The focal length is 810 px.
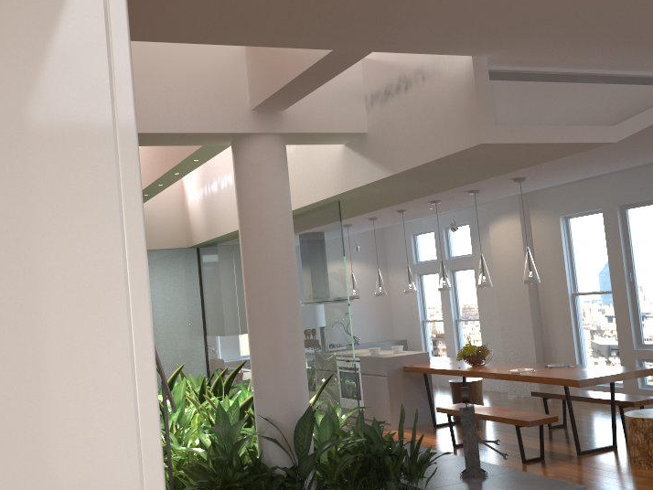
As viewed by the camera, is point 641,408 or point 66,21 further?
point 641,408

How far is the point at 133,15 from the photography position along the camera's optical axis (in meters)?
3.03

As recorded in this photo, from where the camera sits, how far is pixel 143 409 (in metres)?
1.13

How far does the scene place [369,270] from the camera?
46.9 ft

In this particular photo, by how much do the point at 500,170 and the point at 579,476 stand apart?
9.26ft

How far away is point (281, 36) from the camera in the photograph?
11.3ft

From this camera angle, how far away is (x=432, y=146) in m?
4.39

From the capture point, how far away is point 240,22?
10.5 ft

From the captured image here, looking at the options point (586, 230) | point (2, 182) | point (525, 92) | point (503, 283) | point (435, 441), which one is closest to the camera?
point (2, 182)

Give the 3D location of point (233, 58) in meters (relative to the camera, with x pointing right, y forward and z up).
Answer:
(-0.54, 4.69, 1.09)

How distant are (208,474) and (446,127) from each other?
2365 mm

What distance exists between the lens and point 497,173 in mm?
5156

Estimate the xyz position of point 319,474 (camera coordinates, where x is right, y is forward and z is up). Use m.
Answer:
(-0.04, 4.88, -1.37)

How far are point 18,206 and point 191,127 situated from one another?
11.6 ft

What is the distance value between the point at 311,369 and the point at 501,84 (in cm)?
299

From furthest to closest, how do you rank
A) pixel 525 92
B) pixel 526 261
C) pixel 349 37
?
pixel 526 261 → pixel 525 92 → pixel 349 37

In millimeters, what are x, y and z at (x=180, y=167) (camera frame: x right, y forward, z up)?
(-1148, 6353, 608)

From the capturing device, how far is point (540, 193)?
10.7 metres

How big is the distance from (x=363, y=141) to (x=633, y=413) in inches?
137

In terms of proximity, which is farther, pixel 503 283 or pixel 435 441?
pixel 503 283

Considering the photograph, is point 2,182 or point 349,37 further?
point 349,37

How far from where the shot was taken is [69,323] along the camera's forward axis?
1.10m

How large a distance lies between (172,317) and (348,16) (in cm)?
606
